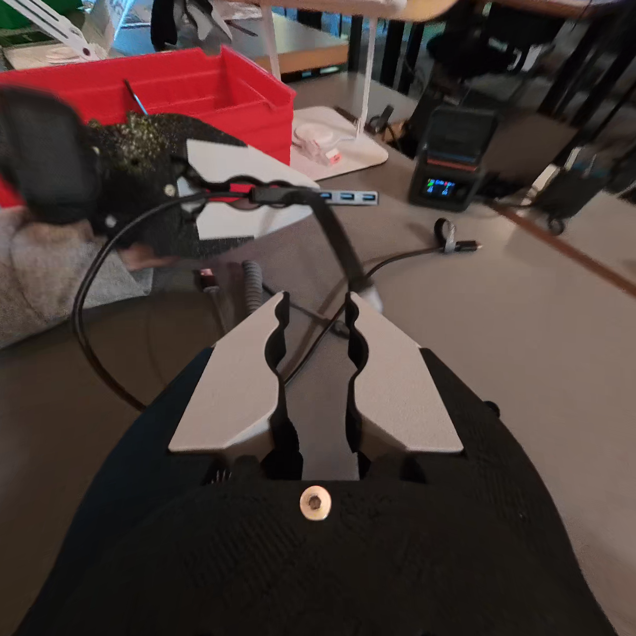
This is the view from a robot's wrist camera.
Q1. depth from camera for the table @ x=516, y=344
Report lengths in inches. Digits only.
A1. 9.5

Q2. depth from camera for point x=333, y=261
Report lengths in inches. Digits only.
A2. 11.6

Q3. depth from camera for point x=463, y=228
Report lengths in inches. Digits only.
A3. 13.0

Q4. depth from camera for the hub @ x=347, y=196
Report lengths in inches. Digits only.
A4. 8.7

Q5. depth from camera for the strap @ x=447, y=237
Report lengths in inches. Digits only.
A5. 11.8

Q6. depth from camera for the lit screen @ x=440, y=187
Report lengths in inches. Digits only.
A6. 12.8

